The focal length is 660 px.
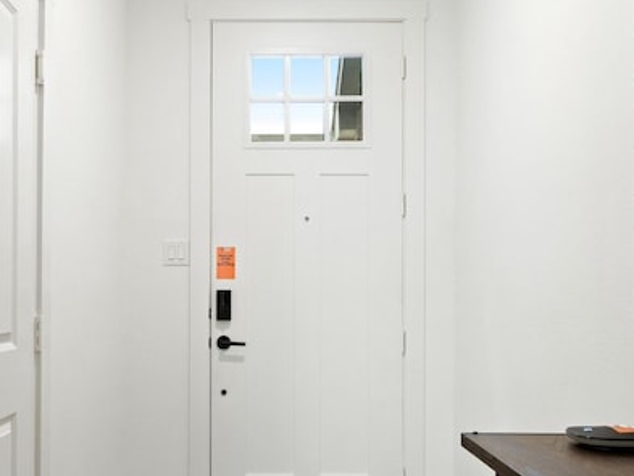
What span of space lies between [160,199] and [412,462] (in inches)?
67.7

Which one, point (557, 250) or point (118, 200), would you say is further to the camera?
point (118, 200)

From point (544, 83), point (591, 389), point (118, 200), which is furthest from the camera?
point (118, 200)

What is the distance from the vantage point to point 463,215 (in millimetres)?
3022

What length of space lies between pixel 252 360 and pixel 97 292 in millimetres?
864

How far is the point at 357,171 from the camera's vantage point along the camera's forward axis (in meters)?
3.17

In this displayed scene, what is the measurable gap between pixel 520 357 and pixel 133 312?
174cm

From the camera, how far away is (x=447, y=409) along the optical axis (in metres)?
3.12

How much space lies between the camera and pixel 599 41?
1.80m

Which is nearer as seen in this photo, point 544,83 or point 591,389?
point 591,389

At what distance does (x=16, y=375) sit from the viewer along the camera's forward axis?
1.75 meters

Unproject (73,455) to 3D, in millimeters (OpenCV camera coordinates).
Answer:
(-852, 761, 2216)

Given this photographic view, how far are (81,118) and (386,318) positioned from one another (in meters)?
1.63

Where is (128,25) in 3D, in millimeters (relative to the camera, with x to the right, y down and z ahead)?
(-902, -1014, 3122)

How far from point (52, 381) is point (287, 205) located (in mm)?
1462

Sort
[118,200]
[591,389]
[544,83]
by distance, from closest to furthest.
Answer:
[591,389]
[544,83]
[118,200]

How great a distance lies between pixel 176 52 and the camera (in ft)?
10.3

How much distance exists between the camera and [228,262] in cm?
311

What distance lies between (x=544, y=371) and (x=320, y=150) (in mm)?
1520

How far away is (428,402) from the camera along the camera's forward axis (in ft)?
10.2

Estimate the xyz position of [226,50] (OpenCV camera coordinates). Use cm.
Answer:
(-44, -90, 318)

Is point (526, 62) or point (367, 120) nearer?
point (526, 62)

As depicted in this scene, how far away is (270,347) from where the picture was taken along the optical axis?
3.11 metres
